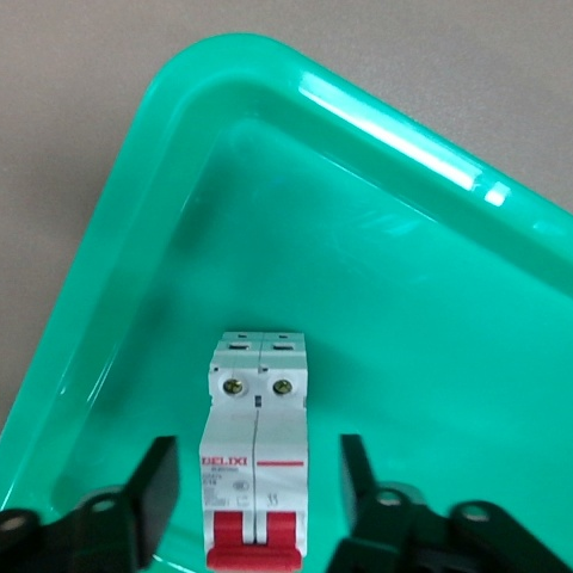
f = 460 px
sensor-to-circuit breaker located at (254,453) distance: 138 mm
